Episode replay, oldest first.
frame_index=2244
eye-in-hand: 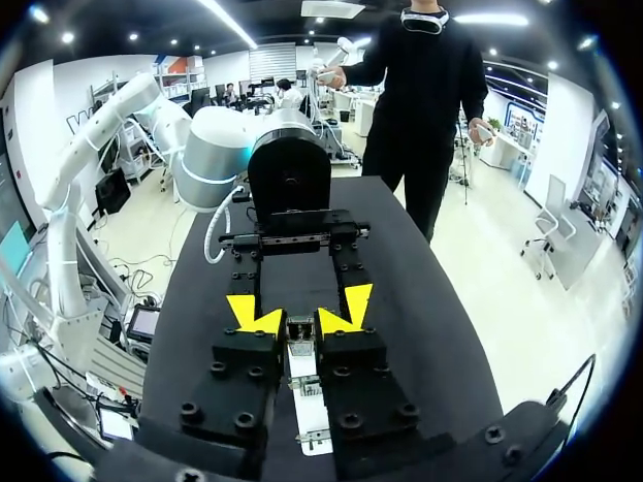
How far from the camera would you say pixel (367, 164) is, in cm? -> 99.0 cm
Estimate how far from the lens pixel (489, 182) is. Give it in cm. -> 272.9 cm
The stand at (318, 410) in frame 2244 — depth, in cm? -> 26.8 cm
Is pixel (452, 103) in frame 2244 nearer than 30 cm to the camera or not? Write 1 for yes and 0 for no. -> 0
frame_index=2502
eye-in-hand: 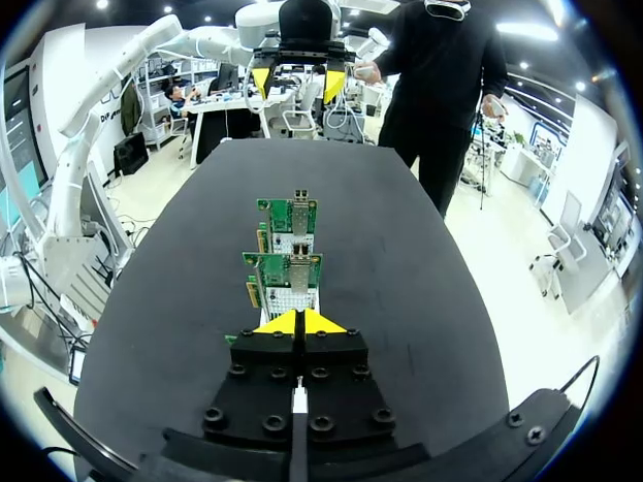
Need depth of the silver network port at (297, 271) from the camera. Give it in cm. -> 18.0 cm
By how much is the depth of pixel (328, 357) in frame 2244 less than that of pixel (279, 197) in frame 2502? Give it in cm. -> 41.0 cm
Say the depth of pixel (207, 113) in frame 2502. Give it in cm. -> 187.2 cm
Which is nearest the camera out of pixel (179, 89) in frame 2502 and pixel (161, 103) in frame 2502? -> pixel (179, 89) in frame 2502
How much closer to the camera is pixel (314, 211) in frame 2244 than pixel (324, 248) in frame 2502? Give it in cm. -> 19.2 cm
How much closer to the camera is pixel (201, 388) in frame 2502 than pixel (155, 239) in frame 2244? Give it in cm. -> 147.5 cm
